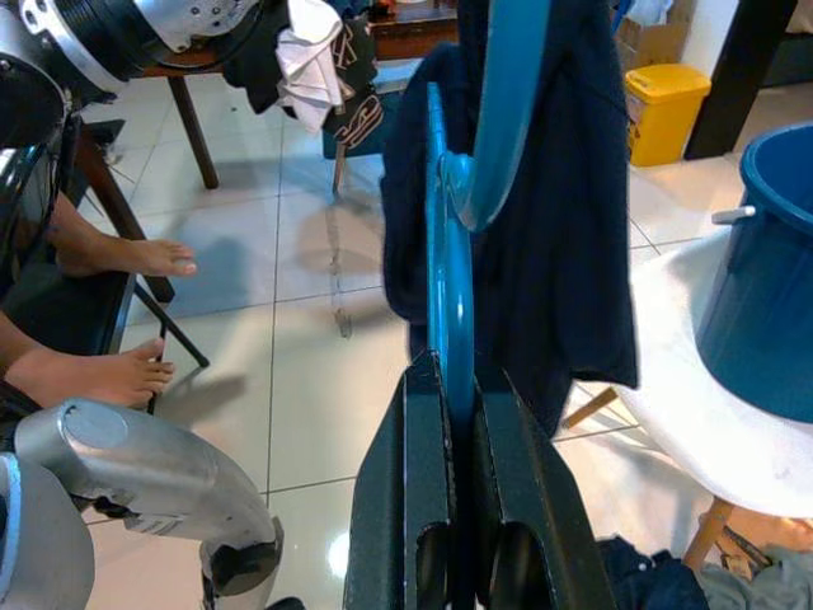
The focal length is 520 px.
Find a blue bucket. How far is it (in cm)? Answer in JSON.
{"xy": [769, 299], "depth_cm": 60.8}
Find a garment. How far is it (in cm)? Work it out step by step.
Pixel: (309, 85)
Opposite edges: (280, 67), (334, 66)
Apparent size = sqrt((334 - 280)^2 + (67 - 66)^2) = 54 px
True size: about 10.3 cm
Depth = focal length * true size / apparent size = 520 * 10.3 / 54 = 99.2 cm
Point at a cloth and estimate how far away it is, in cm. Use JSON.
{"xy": [783, 585], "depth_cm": 77.8}
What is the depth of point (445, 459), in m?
0.07
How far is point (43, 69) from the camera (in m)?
0.30
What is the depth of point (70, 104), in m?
0.32
